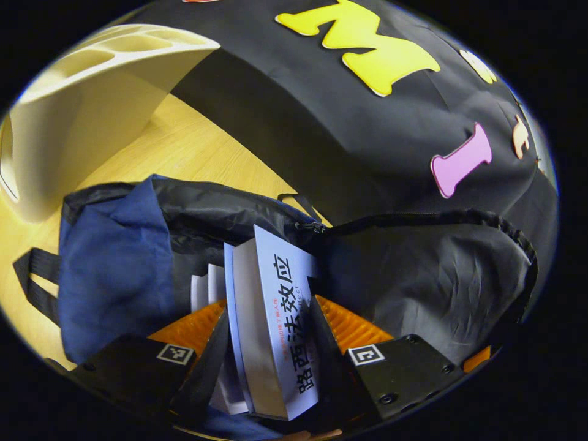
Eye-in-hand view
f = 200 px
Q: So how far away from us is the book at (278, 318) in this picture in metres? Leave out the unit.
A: 0.100
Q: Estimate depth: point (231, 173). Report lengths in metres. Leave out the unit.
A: 0.344
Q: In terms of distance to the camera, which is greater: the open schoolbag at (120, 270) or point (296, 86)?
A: point (296, 86)
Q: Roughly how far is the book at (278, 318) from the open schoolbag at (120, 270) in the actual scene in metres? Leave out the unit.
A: 0.121
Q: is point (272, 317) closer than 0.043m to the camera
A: nope
